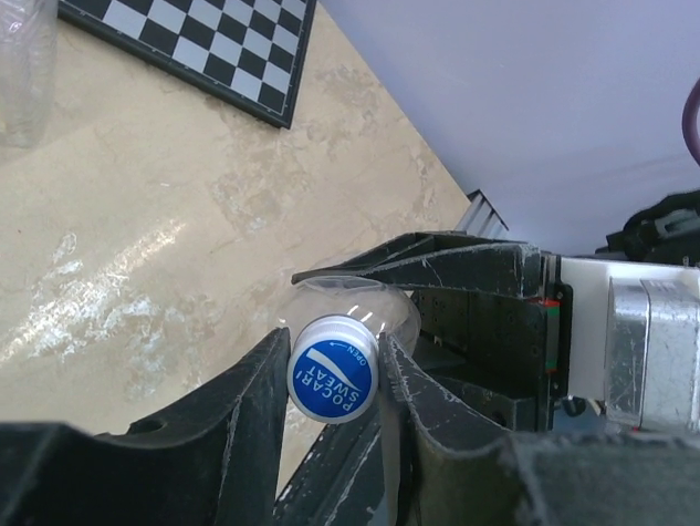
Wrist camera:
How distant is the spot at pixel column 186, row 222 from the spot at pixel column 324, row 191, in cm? 19.7 centimeters
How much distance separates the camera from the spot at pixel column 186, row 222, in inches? 18.8 inches
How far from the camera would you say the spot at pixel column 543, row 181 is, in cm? 70.7 centimeters
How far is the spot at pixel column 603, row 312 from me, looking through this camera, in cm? 16.5 centimeters
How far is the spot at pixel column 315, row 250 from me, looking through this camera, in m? 0.565 meters
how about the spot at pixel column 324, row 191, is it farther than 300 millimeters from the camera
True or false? true
